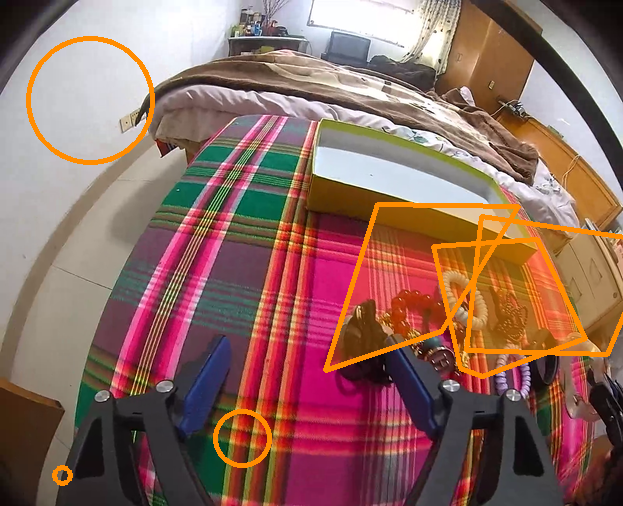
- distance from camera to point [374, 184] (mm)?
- 232 millimeters
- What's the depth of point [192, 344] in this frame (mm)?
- 118 millimeters
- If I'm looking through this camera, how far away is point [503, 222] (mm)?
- 250 millimeters
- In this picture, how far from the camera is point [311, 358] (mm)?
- 126 millimeters
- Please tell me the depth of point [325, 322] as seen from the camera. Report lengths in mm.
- 140 millimeters
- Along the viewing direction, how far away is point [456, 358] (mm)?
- 134 millimeters
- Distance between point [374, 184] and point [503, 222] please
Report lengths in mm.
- 209 millimeters
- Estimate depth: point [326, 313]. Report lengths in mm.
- 144 millimeters
